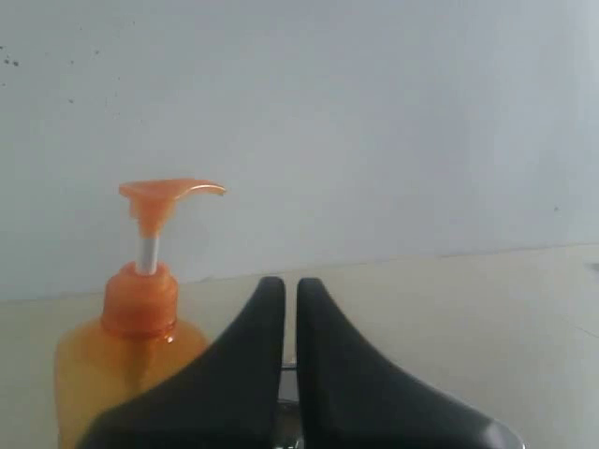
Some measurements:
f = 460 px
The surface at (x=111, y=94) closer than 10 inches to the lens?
no

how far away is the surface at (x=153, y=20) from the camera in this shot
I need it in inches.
23.3

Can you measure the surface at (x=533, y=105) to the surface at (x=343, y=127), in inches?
17.3

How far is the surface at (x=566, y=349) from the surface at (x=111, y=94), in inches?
31.1

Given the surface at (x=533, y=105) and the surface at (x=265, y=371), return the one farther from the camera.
surface at (x=533, y=105)

